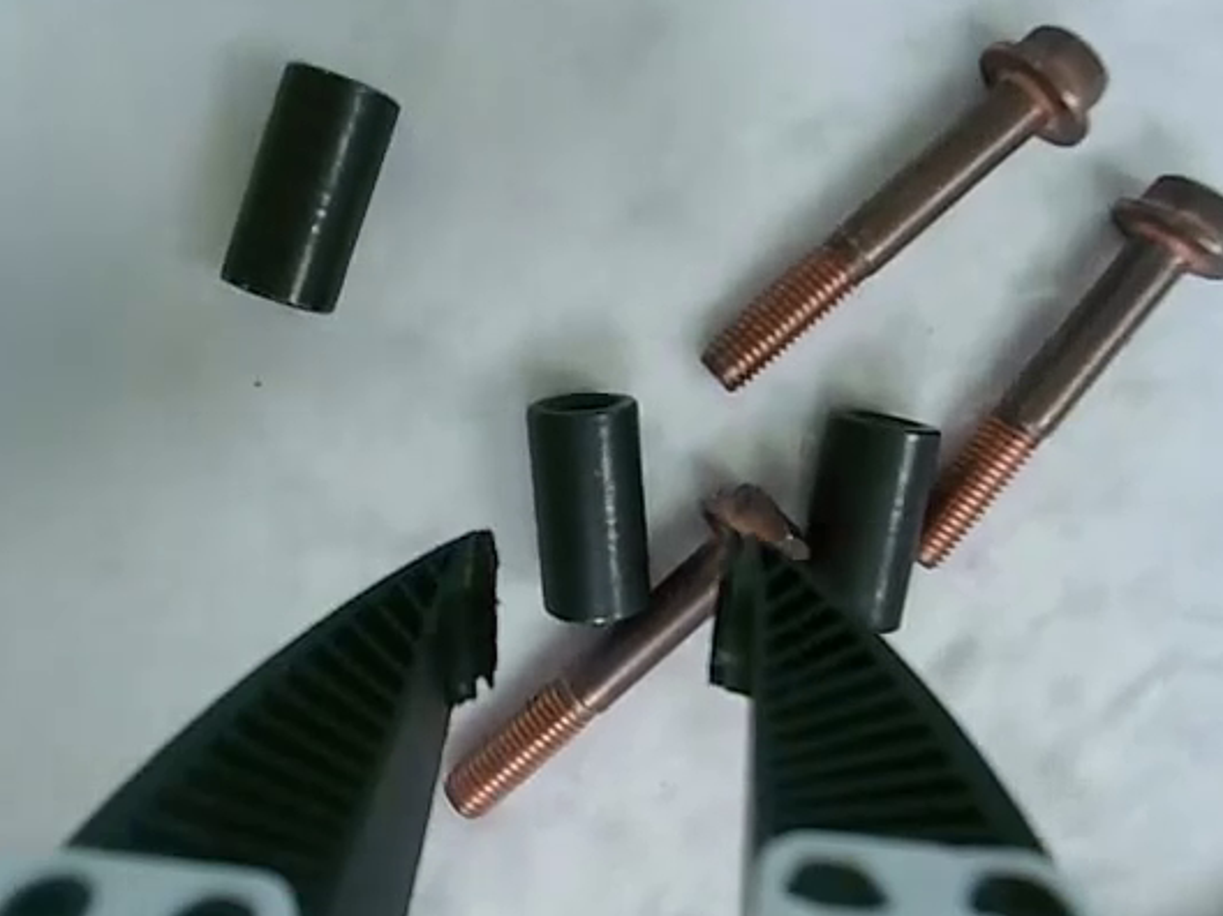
Hey, how wide's the smooth black cylindrical sleeve @ x=583, y=433?
Answer: The smooth black cylindrical sleeve @ x=583, y=433: about 0.7in.
distance from camera to the smooth black cylindrical sleeve @ x=583, y=433?
Answer: About 6.3in from the camera.
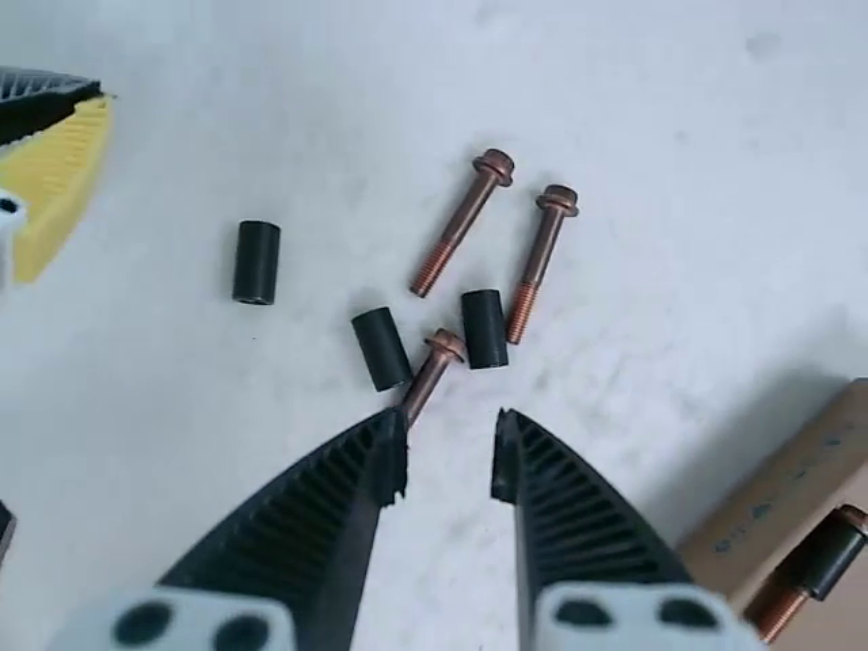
distance from camera to the cardboard box @ x=734, y=549?
Answer: About 9.6in from the camera.
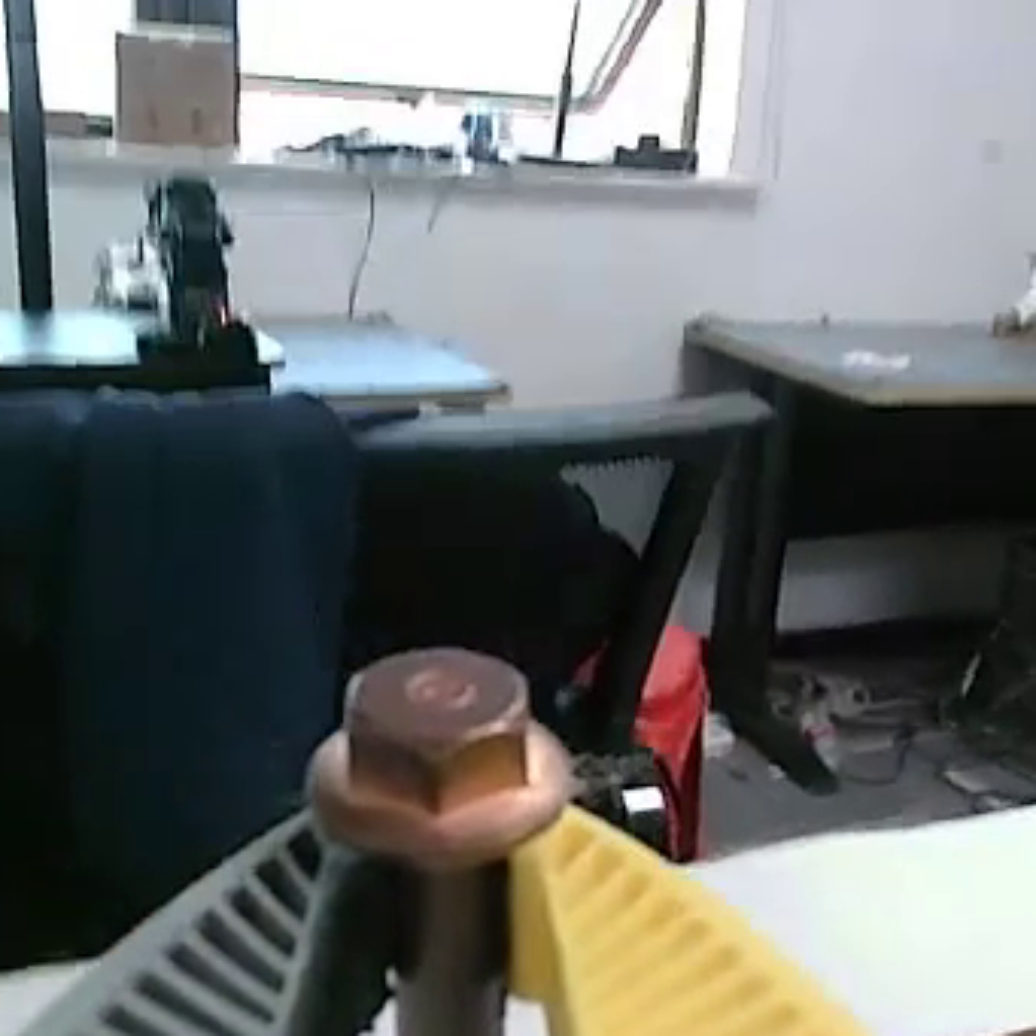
distance from camera to the box @ x=171, y=71?
Answer: About 87.5in from the camera.
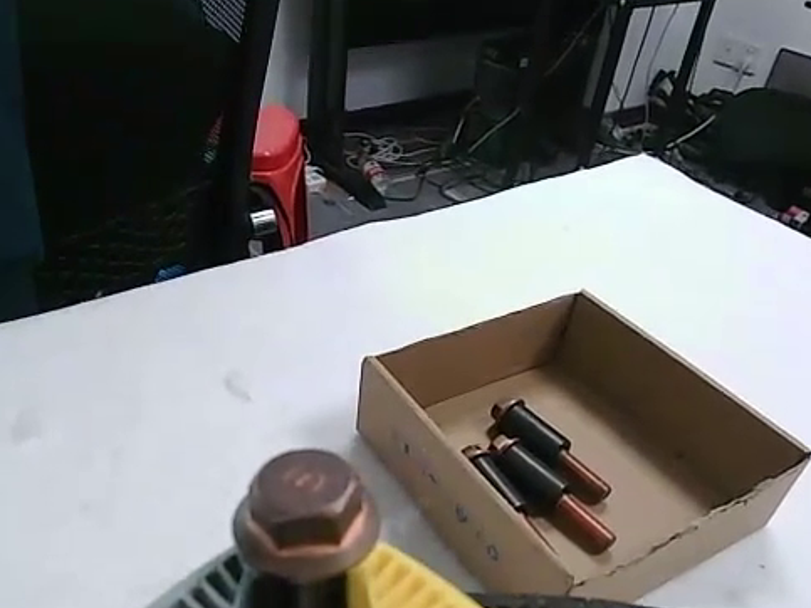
distance from camera to the cardboard box?
Answer: About 15.9in from the camera.
